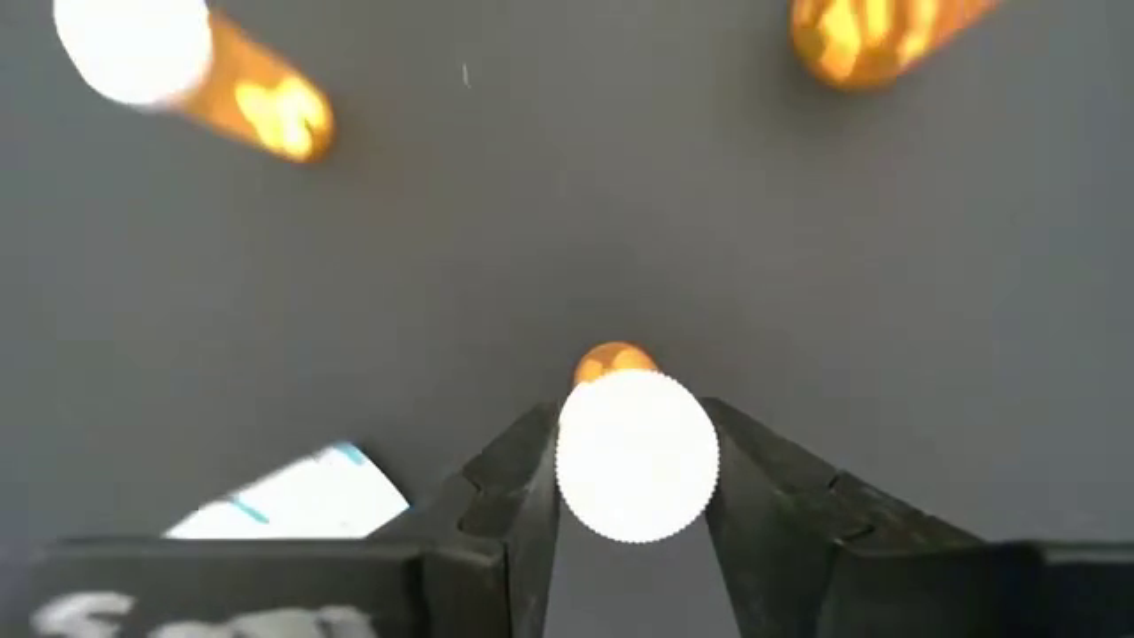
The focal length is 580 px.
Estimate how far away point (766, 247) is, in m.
0.162
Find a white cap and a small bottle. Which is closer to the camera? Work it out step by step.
White cap: at (635, 452), depth ≈ 9.0 cm
Small bottle: at (863, 38), depth ≈ 13.5 cm
Comparison: 9.0 < 13.5
Answer: white cap
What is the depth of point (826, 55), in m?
0.149
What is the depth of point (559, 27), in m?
0.165
